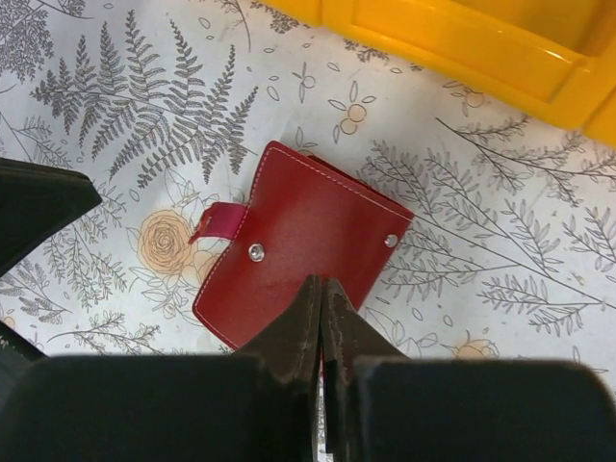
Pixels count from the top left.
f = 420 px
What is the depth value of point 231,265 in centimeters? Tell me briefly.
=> 21.6 centimetres.
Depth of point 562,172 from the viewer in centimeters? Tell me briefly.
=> About 18.9 centimetres from the camera.
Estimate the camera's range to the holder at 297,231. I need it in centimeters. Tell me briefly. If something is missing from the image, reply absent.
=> Roughly 20.2 centimetres from the viewpoint.
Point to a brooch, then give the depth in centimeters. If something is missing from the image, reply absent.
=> absent
